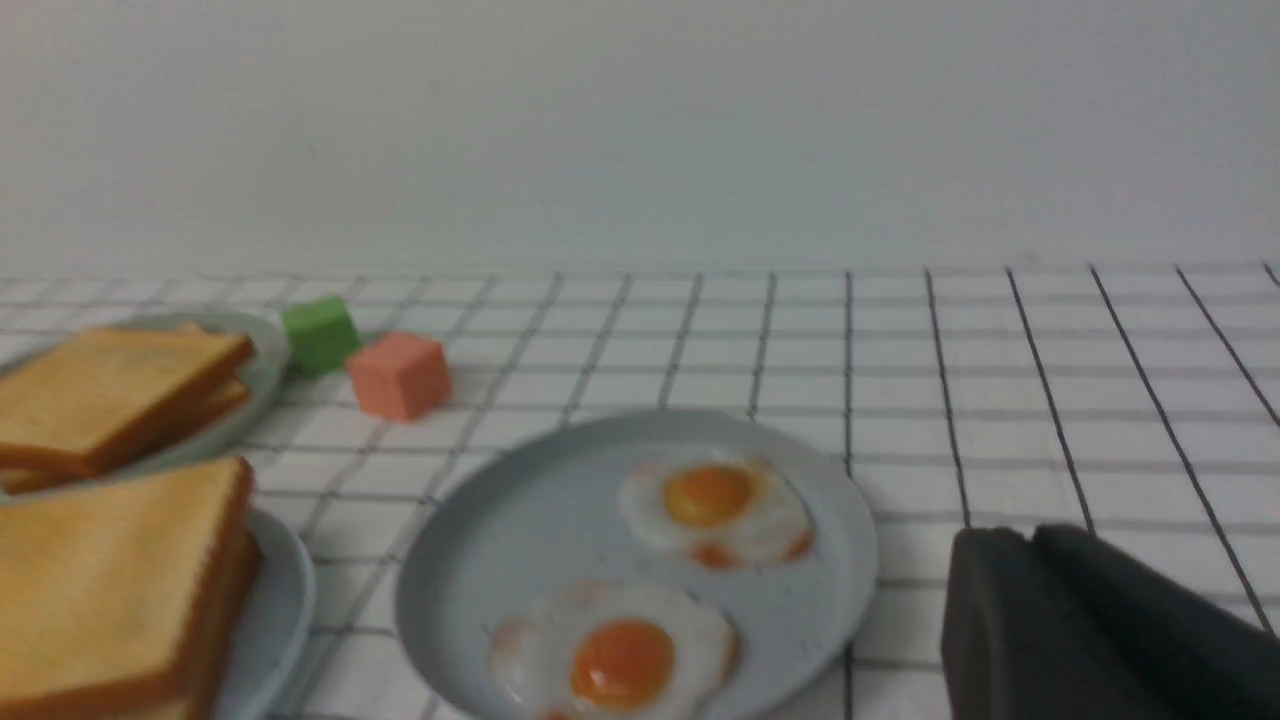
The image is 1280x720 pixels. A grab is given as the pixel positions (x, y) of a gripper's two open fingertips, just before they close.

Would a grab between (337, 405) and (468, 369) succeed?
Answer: Yes

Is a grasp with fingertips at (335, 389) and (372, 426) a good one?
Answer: No

